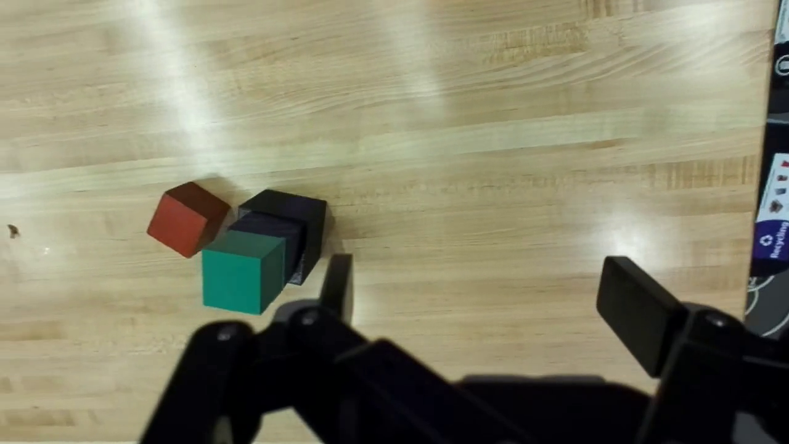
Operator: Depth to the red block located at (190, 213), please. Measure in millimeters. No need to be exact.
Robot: 436 millimetres
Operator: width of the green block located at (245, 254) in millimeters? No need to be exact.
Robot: 61 millimetres
